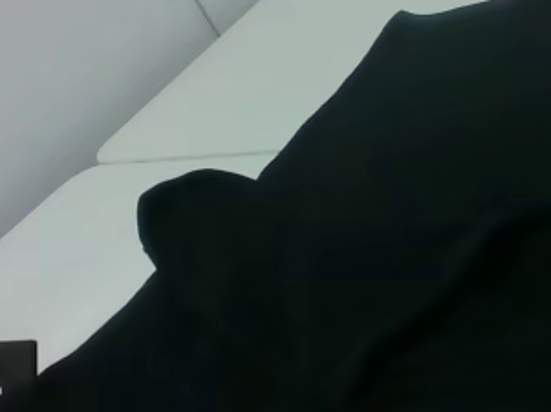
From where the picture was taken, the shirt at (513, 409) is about 37.2 centimeters away.
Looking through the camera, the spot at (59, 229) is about 77.6 centimeters away.
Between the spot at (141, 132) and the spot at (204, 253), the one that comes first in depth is the spot at (204, 253).
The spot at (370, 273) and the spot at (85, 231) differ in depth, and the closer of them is the spot at (370, 273).
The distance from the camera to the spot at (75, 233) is 75.3 centimeters.
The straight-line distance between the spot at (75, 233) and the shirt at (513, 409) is 44.0 centimeters.
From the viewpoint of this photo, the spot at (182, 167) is 74.3 centimeters away.
